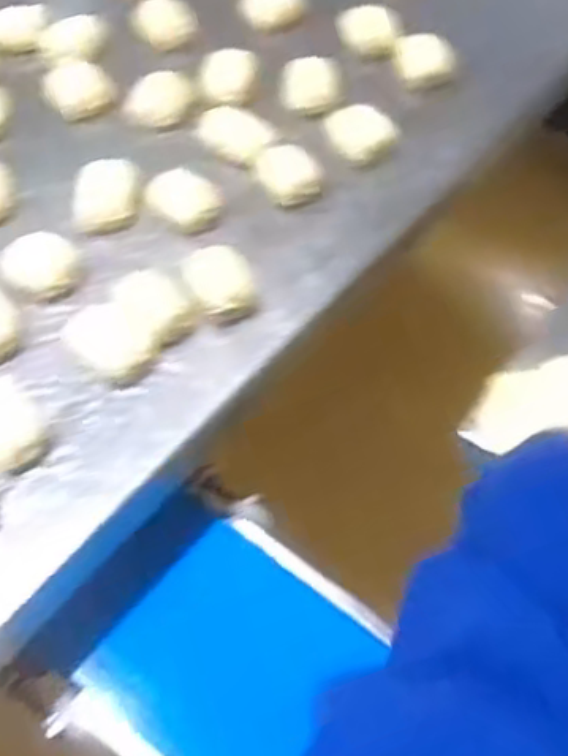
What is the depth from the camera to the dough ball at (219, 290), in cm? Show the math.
Edges: (200, 248), (241, 320)
Real size across the view ≈ 6.3 cm
Apparent size = √((241 − 200)² + (320 − 248)²) = 83 px
Focal length ≈ 1010 px
Depth = focal length × real size ÷ apparent size = 1010 × 6.3 ÷ 83 = 76.7 cm
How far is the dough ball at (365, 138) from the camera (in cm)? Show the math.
Edges: (338, 108), (377, 160)
Real size across the view ≈ 5.7 cm
Apparent size = √((377 − 338)² + (160 − 108)²) = 65 px
Depth = focal length × real size ÷ apparent size = 1010 × 5.7 ÷ 65 = 88.6 cm
